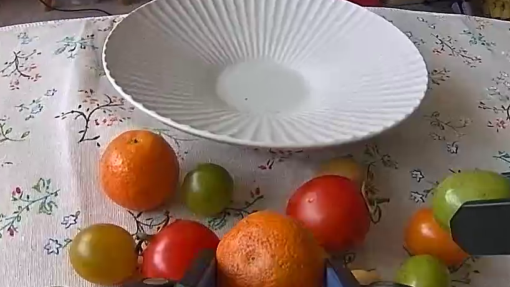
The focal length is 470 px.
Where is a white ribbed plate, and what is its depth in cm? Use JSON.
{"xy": [243, 65], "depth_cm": 33.2}
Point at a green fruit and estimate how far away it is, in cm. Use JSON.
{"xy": [208, 186], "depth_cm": 22.4}
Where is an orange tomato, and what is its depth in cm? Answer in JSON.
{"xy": [426, 236], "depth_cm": 21.0}
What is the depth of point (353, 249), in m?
0.226
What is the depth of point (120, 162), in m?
0.215
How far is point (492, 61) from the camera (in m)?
0.413
